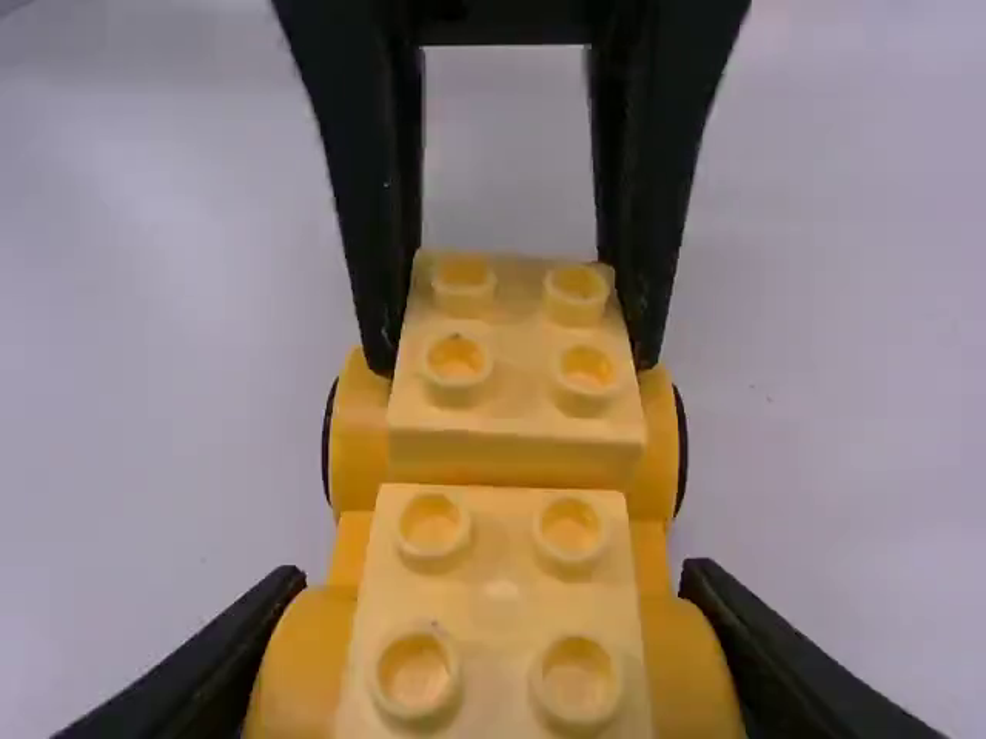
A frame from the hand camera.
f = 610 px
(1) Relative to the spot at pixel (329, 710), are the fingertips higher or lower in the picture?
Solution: Higher.
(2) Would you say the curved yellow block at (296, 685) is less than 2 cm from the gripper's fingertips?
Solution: Nope.
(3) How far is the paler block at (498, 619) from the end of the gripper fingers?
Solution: Approx. 3.0 cm.
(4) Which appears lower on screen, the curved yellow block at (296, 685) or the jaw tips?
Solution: The curved yellow block at (296, 685).
